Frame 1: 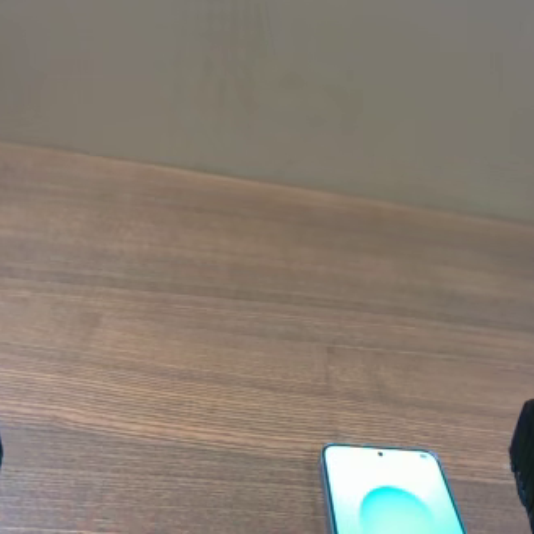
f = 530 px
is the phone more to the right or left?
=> right
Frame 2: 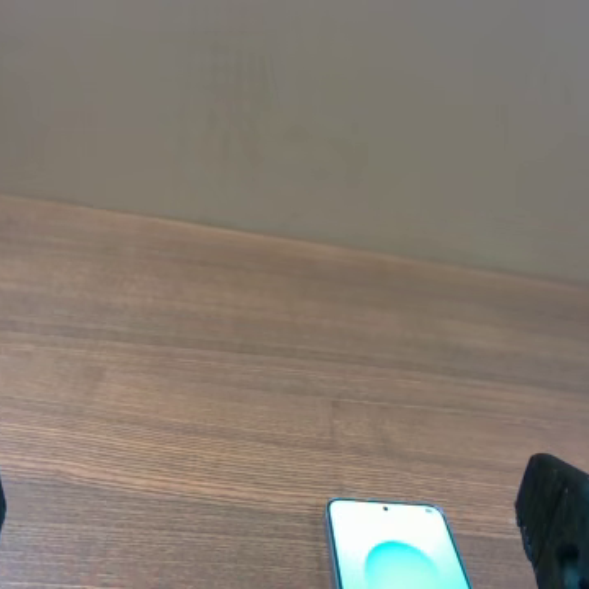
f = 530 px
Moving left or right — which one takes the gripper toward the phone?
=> right
